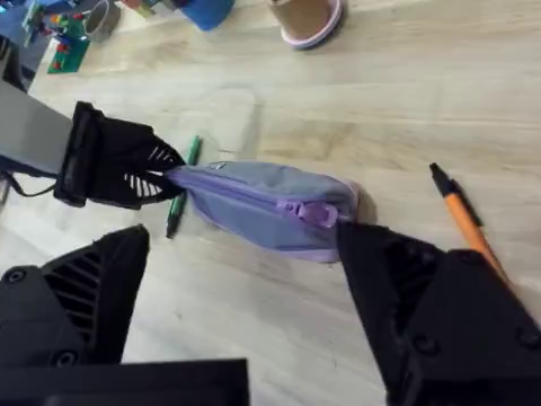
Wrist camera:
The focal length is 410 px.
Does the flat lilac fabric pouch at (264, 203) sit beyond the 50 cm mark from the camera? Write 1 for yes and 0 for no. 0
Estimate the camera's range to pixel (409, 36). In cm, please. About 42.8 cm from the camera.
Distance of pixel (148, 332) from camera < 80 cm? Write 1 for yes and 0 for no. 1
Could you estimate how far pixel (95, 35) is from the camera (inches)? That's 33.3 in.
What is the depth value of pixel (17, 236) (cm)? Roughly 80.8 cm from the viewpoint.
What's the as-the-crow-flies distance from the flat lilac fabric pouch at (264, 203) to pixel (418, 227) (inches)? Around 5.3 in, point to point.
